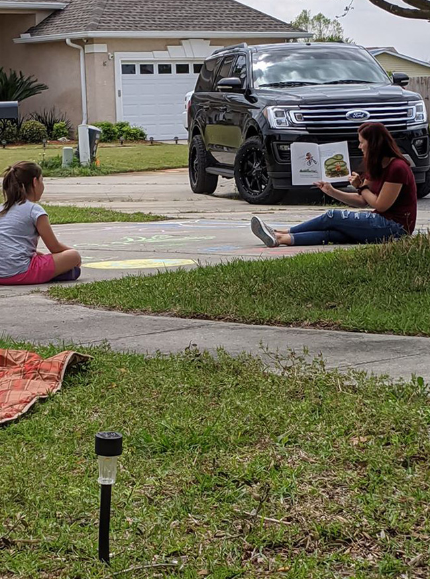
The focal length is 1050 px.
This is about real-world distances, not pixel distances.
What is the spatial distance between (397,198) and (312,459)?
554cm

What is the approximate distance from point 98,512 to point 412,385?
1.73 meters

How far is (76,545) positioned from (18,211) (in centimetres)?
533

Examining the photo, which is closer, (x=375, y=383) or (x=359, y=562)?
(x=359, y=562)

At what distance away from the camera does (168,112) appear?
33.1 metres

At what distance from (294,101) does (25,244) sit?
624cm

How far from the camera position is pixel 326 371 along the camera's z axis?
5156mm

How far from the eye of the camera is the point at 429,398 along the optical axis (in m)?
4.62

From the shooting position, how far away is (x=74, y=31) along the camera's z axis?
31026 millimetres

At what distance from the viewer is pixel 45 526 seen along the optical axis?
3.54 meters

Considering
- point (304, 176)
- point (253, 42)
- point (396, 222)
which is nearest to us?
point (396, 222)

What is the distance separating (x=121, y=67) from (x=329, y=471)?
95.8ft

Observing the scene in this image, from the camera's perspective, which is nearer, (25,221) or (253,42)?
(25,221)

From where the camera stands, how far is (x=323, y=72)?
1506 centimetres

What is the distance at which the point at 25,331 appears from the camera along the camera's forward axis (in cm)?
655

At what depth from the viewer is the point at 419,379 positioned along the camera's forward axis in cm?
477

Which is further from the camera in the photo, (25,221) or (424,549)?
(25,221)

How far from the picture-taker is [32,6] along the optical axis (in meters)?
32.8

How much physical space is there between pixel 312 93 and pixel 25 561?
11.4 meters

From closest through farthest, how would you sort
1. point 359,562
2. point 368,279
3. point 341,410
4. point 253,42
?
point 359,562 < point 341,410 < point 368,279 < point 253,42

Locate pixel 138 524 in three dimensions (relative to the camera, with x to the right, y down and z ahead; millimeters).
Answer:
(-258, 794, 3547)

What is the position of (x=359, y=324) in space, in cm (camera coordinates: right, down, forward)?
(86, 20, 624)

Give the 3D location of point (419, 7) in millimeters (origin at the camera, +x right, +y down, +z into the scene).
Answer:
(1460, -2013, 7499)
